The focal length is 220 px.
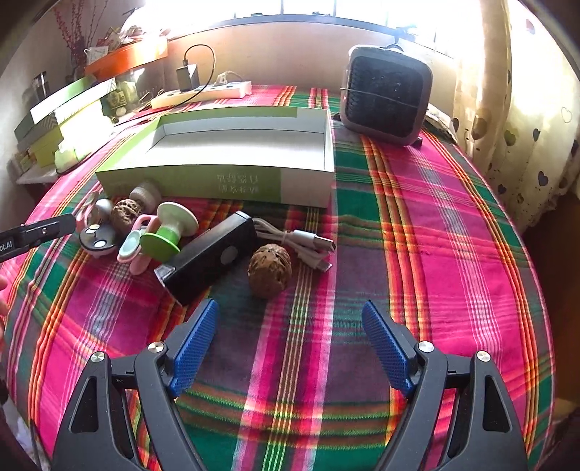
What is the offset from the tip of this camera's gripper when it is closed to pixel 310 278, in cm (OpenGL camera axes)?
(1.3, 1.5, -0.7)

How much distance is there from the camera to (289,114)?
0.24 m

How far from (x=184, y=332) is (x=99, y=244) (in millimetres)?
120

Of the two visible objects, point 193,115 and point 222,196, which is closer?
point 222,196

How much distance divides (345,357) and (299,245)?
0.241ft

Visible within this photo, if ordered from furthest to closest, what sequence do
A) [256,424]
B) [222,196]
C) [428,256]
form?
[222,196], [428,256], [256,424]

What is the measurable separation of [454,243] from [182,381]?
211mm

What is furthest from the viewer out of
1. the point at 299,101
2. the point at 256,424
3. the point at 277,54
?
the point at 277,54

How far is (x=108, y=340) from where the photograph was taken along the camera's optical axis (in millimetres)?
100

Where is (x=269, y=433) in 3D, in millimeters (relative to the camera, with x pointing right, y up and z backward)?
(-9, -92, -79)

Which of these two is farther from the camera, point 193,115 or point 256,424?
point 193,115

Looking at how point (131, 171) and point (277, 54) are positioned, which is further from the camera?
point (277, 54)

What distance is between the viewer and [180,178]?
0.533ft

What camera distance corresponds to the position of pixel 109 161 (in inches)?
6.90

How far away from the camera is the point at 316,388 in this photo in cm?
9.6

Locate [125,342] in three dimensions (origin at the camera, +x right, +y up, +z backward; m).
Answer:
(-0.102, -0.062, -0.102)

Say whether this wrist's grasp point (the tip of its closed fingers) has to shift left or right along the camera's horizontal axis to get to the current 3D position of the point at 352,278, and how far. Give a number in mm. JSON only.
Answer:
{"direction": "right", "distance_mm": 40}

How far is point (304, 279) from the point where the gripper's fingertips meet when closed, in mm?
18

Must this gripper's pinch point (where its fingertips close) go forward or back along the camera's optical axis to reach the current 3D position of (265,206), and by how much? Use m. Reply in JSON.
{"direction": "forward", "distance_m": 0.045}

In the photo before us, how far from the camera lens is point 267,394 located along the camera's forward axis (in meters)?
0.09

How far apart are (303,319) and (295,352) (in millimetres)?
20

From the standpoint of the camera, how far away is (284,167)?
14.9 centimetres

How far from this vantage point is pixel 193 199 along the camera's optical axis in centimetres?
18.0

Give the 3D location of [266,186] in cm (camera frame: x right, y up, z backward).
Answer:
(-1.7, 4.3, -16.3)

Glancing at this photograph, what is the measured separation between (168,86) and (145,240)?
27.93 inches

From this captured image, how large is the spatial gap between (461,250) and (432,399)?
15.8 cm

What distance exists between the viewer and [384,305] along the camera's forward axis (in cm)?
12.4
